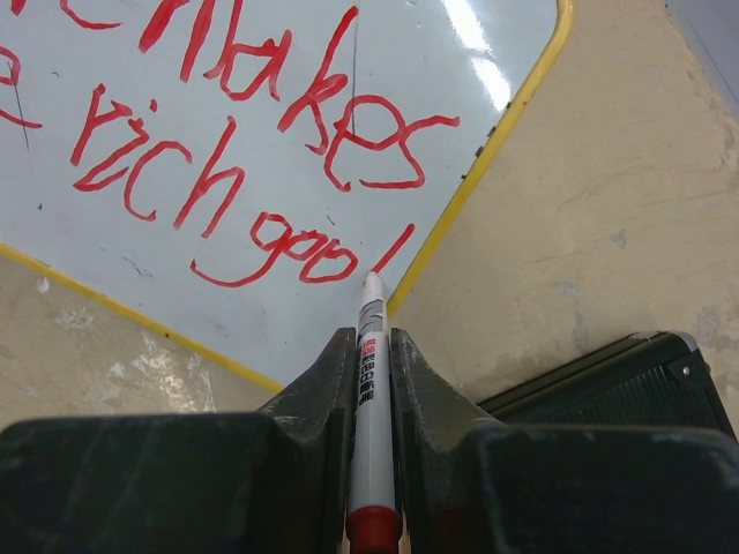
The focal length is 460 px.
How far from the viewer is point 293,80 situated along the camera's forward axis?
0.573 feet

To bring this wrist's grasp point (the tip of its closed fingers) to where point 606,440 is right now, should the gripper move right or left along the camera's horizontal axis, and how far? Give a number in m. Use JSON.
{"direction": "right", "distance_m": 0.019}

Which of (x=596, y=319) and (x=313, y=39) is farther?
(x=596, y=319)

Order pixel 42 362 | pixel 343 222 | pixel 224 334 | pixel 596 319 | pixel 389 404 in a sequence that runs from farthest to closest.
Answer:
pixel 596 319 → pixel 42 362 → pixel 224 334 → pixel 343 222 → pixel 389 404

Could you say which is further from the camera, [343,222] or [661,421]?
[661,421]

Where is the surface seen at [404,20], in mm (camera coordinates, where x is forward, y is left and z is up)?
(164, -9, 96)

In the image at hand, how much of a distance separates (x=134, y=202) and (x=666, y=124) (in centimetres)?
44.9

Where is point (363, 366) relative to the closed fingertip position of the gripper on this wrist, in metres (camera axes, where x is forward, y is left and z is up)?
(-0.025, 0.003, -0.005)

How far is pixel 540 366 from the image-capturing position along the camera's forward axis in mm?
365

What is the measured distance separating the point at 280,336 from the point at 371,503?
0.457 feet

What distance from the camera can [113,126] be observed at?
0.614ft

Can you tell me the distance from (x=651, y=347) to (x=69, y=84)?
37.3 cm

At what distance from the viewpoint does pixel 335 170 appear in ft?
0.61

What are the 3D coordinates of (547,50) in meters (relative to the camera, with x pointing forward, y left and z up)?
(0.162, -0.061, 0.084)

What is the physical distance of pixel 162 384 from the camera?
31.4cm

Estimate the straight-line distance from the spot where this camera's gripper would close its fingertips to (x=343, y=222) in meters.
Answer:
0.06

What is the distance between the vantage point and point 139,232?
7.98 inches

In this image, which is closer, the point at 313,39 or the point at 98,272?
the point at 313,39

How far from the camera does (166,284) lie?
210mm

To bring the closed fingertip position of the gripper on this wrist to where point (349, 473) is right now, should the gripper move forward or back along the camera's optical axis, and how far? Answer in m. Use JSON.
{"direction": "back", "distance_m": 0.058}

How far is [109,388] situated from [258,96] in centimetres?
23.9

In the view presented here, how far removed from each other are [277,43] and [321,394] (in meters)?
0.14

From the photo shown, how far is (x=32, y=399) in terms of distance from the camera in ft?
0.98

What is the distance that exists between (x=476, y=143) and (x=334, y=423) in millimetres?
133

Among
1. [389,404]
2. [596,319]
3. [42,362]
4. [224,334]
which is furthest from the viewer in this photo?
[596,319]

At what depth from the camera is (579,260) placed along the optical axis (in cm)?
38.3

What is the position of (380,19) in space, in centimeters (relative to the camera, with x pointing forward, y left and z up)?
(16.4, -0.1, 9.7)
